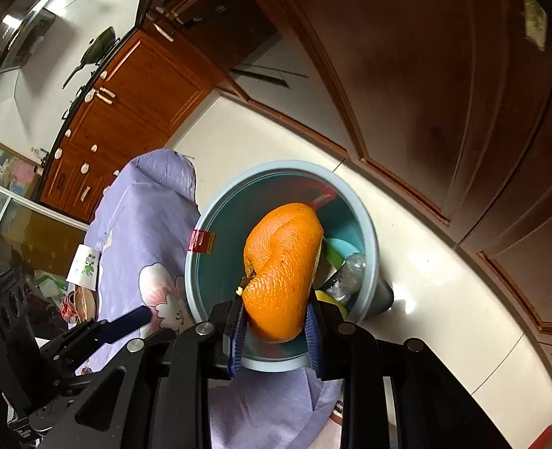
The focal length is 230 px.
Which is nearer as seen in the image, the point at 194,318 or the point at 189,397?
the point at 189,397

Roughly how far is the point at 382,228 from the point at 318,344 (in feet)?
1.967

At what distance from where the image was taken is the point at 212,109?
4.327ft

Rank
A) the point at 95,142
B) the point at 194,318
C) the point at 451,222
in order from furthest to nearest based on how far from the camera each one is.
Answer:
the point at 95,142
the point at 451,222
the point at 194,318

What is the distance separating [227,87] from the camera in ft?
3.209

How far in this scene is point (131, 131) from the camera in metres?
1.110

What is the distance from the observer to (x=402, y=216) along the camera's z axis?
0.576m

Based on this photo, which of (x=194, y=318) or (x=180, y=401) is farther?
(x=194, y=318)

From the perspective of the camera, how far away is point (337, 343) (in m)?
0.070

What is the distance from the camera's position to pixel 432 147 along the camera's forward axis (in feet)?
0.866

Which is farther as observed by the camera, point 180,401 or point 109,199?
point 109,199

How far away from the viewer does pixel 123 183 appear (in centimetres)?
41.0

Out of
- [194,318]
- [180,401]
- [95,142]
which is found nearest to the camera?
[180,401]

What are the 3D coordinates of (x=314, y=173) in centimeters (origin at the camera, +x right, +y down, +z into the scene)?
(4.1, -5.5, 24.0)

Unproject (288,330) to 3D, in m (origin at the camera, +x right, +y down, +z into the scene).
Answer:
(0.006, 0.045, 0.091)

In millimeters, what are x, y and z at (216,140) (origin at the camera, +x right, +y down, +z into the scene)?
(-321, -453, 1158)

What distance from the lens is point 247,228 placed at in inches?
13.90

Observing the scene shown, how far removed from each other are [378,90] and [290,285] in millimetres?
302

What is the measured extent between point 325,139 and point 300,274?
0.639m

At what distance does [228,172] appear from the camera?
101.2 centimetres

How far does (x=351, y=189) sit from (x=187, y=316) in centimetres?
23.1

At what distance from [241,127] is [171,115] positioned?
0.528 metres

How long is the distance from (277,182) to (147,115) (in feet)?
4.212
